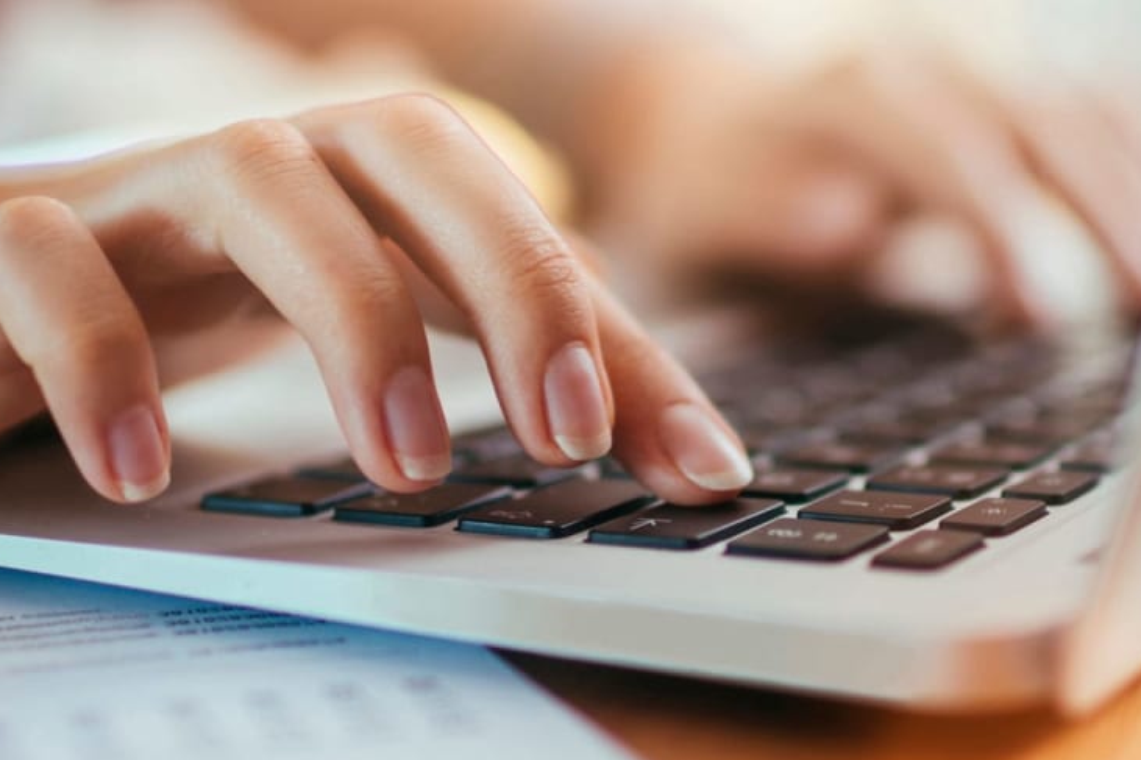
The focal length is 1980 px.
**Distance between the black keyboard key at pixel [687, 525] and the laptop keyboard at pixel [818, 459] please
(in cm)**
4.4 centimetres

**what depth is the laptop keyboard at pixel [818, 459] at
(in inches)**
9.8 inches

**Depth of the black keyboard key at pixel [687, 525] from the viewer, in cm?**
20.7 centimetres

